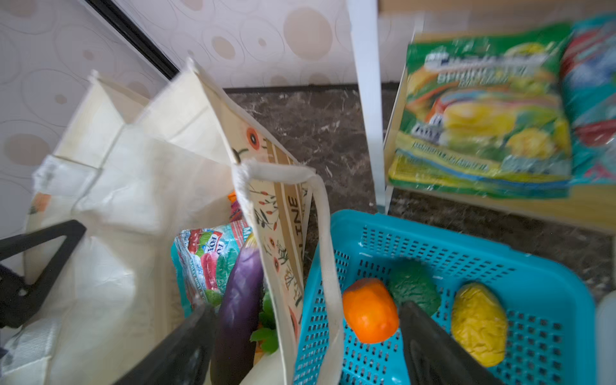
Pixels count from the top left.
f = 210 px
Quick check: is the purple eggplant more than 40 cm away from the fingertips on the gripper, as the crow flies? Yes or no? No
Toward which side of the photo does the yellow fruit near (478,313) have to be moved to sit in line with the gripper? Left
